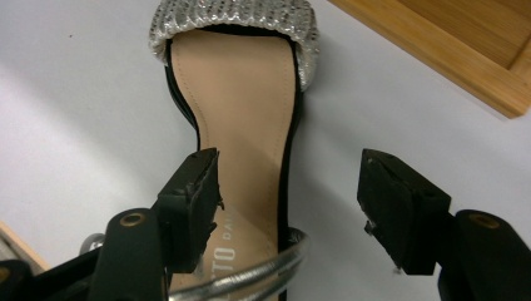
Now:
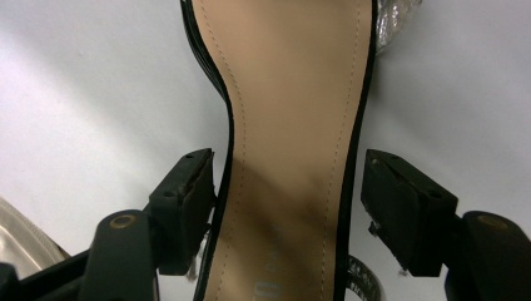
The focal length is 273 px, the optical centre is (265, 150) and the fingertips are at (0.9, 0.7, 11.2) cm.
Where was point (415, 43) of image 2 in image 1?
[332, 83]
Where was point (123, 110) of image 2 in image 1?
[118, 147]
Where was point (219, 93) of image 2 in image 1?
[191, 124]
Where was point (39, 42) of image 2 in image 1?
[60, 101]
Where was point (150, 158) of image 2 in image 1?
[138, 182]
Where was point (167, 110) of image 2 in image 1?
[152, 144]
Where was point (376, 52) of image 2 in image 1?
[301, 89]
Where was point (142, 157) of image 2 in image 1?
[131, 182]
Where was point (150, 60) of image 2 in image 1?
[142, 109]
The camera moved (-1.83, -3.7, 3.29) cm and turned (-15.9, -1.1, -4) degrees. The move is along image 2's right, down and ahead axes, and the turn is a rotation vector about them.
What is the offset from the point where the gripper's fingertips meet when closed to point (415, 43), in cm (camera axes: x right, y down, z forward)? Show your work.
In image 1: (332, 83)
Lens distortion: small
Without the rotation = (332, 83) rotated by (15.9, 1.1, 4) degrees = (354, 0)
Parallax in x = 354 - 415 = -61 px
Pixels from centre = 354 - 265 = 89 px
Depth = (focal length × move right - pixels from centre × move ahead) / parallax = (273 × (-1.83) - 89 × 3.29) / (-61) = (-499.59 - 292.81) / (-61) = -792.4 / (-61) = 13.0 cm
Right of the camera = (x - centre x) × depth / focal length = (415 - 265) × 13.0 / 273 = 7.1 cm
Down from the camera = (y - centre y) × depth / focal length = (43 - 150) × 13.0 / 273 = -5.1 cm
From the fingertips = (right, down, depth) - fingertips = (7.1, -5.1, 13.0) - (0.9, 0.7, 11.2) = (6.2, -5.8, 1.8) cm
Between the fingers? no
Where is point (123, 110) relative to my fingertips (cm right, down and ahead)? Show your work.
In image 1: (118, 147)
Lens distortion: small
Without the rotation = (118, 147) rotated by (15.9, 1.1, 4) degrees = (121, 59)
Parallax in y = 59 - 110 = -51 px
Pixels from centre = 59 - 150 = -91 px
Depth = (focal length × move down - pixels from centre × move ahead) / parallax = (273 × (-3.7) - (-91) × 3.29) / (-51) = (-1010.1 - (-299.39)) / (-51) = -710.71 / (-51) = 13.9 cm
Right of the camera = (x - centre x) × depth / focal length = (123 - 265) × 13.9 / 273 = -7.2 cm
Down from the camera = (y - centre y) × depth / focal length = (110 - 150) × 13.9 / 273 = -2.0 cm
From the fingertips = (right, down, depth) - fingertips = (-7.2, -2.0, 13.9) - (0.9, 0.7, 11.2) = (-8.1, -2.7, 2.7) cm
Between the fingers? no
